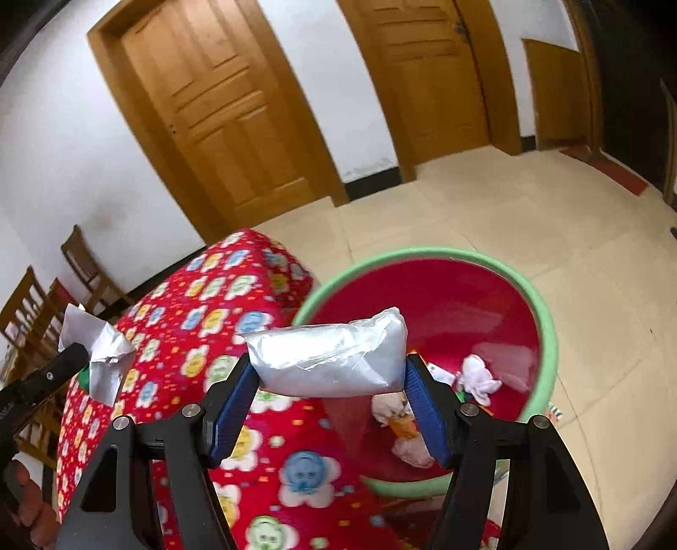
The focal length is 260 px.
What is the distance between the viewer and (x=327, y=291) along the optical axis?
0.930ft

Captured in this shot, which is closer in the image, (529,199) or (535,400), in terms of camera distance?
(535,400)

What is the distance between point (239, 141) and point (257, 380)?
1683mm

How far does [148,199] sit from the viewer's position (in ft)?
4.292

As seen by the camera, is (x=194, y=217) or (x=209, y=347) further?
(x=194, y=217)

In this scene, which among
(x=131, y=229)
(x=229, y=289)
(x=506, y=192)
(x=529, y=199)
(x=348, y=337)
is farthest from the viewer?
(x=131, y=229)

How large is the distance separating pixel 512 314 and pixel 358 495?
7.96 inches

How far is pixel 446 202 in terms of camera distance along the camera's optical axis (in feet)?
3.994

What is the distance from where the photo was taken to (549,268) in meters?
0.726

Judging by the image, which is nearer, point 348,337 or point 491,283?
point 348,337

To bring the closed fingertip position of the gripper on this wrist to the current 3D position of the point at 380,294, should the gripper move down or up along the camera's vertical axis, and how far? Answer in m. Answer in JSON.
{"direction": "up", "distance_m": 0.030}

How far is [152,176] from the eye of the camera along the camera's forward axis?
1.210m

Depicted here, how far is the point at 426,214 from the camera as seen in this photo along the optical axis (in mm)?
1202

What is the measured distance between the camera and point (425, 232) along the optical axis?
1.118m

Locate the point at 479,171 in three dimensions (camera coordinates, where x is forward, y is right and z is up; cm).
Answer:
(131.7, 91.2, 73.4)

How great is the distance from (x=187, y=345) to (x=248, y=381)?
0.658 feet

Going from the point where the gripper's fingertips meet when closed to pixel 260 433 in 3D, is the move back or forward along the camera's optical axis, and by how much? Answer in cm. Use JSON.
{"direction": "forward", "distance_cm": 2.4}

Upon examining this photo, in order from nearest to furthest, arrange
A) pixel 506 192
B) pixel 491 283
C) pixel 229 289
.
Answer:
pixel 491 283
pixel 229 289
pixel 506 192

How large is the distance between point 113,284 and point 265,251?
2.055 meters

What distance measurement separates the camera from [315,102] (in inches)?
43.28

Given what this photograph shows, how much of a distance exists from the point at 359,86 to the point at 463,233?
3.027 feet

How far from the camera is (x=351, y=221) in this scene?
4.524 feet

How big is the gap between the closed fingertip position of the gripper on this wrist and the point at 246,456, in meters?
0.099

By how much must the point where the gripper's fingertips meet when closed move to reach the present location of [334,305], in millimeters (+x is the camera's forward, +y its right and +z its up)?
(162, 0, 19)

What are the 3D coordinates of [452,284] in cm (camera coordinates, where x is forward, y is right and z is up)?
(26.8, 13.2, 0.6)

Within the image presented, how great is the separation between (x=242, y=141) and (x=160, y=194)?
62.4 centimetres

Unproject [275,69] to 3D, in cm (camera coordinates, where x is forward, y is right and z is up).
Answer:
(97.5, -30.1, 114.7)
